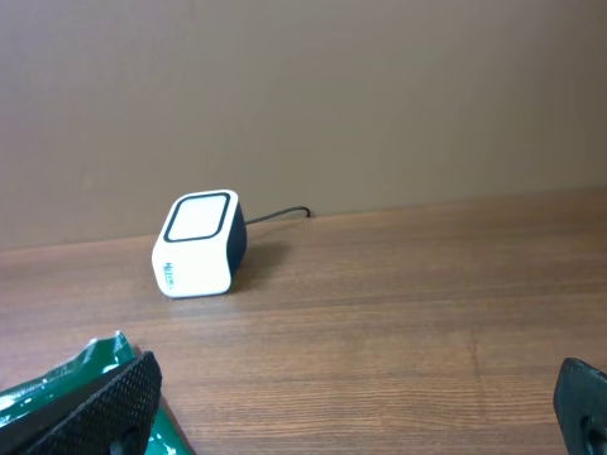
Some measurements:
(1) How far left/right must the TCP travel to sit in line with the teal packet? Measure in millimetres. No need to be exact. Tell me briefly.
Solution: Something like 290mm left.
(2) How far forward of the tool tip is the teal packet, along the tool axis? Measure in millimetres. No need to be exact. Tell me briefly.
Solution: 168mm ahead.
